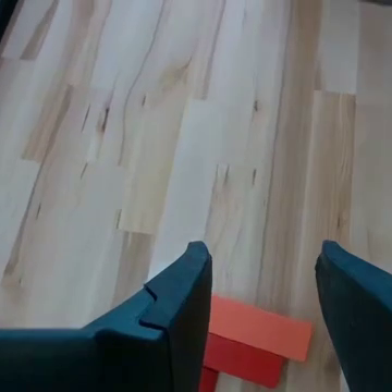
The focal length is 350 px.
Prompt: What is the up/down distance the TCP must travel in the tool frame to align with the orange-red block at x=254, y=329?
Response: Down: 13.9 centimeters

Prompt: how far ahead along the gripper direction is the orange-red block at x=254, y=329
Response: Approx. 13.4 centimeters

